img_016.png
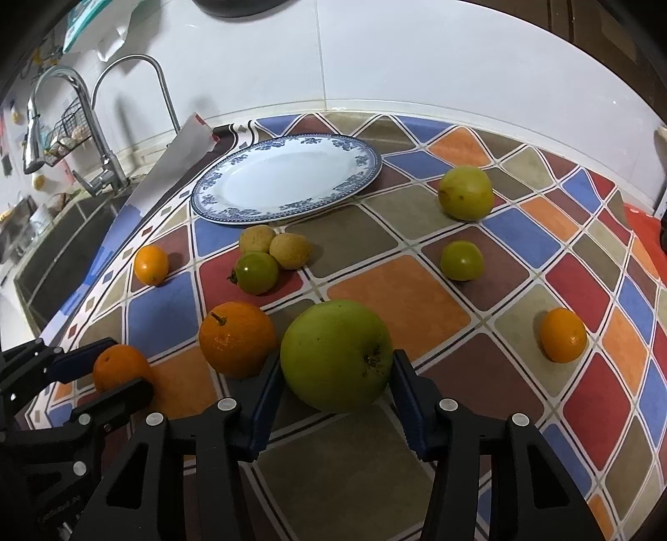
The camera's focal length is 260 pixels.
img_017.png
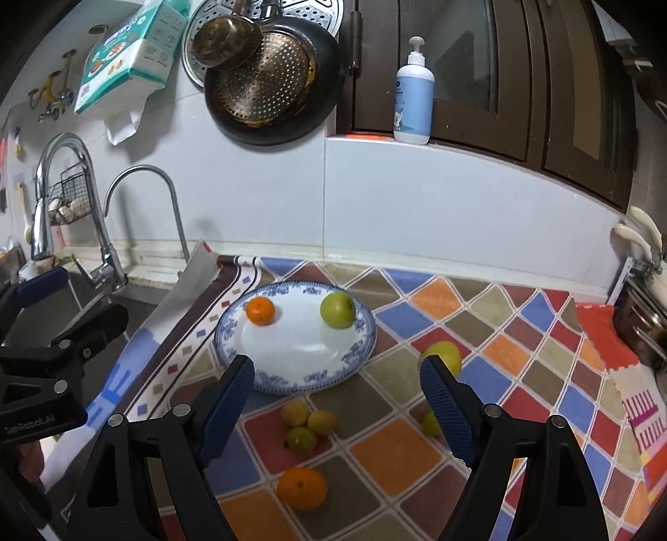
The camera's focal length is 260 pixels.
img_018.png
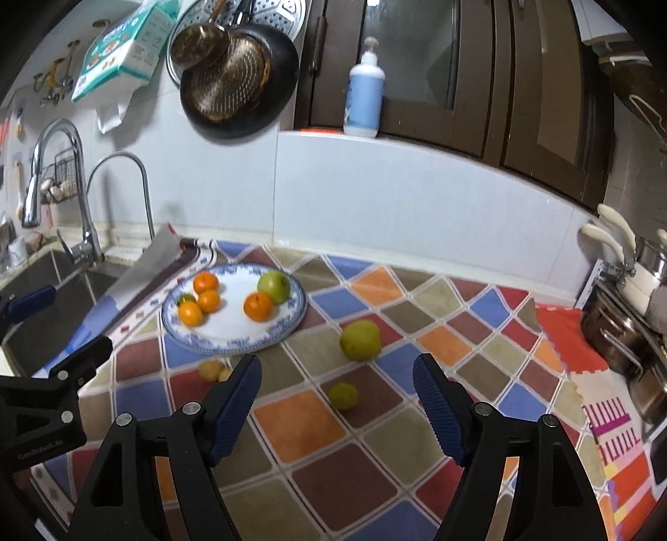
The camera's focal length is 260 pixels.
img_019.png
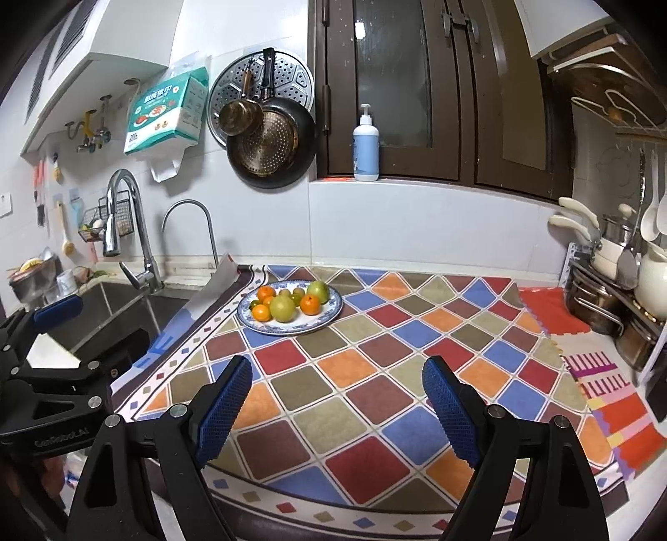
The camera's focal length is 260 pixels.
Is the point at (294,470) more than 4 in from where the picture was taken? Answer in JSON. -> {"result": true}
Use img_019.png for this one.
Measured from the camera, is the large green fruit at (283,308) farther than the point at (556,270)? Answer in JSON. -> {"result": false}
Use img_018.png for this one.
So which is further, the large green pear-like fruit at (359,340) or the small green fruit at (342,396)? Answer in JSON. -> {"result": "large green pear-like fruit"}
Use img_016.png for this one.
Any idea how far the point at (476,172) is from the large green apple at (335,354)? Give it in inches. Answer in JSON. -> {"result_in": 7.3}
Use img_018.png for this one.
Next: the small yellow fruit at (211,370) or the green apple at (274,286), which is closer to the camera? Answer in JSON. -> {"result": "small yellow fruit"}
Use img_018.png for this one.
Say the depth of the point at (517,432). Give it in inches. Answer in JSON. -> {"result_in": 2.3}
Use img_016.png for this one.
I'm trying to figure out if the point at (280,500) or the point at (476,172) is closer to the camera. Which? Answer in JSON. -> {"result": "point at (280,500)"}
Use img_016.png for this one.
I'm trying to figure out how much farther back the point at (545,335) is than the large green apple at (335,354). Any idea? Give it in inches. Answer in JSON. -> {"result_in": 1.1}
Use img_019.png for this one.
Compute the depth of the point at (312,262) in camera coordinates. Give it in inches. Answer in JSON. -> {"result_in": 25.6}
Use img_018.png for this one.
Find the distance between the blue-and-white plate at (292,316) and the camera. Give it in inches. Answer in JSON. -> {"result_in": 13.4}
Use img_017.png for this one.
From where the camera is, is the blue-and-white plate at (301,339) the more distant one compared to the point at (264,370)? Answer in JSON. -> {"result": true}
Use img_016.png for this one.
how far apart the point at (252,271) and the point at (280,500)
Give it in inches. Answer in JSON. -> {"result_in": 5.1}
